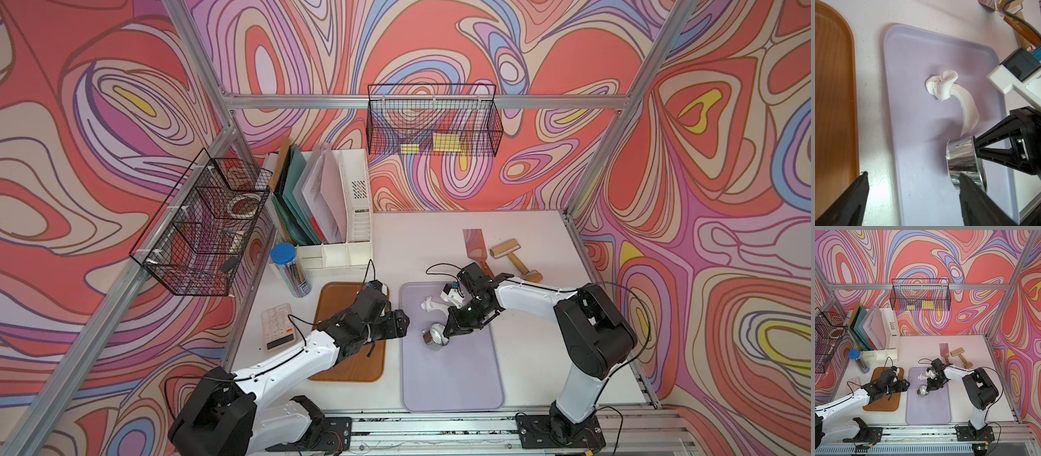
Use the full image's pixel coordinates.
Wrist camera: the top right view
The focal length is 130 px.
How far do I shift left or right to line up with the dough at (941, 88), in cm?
About 4.3 centimeters right, I think.
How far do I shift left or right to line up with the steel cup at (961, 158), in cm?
About 6.6 centimeters right, I think.
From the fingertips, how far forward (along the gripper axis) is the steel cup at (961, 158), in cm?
6.0 centimeters ahead.
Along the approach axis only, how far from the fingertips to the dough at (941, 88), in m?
Still 0.117 meters.
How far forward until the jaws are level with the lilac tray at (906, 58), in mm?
Roughly 137 millimeters.
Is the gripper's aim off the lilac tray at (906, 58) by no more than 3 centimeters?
No.
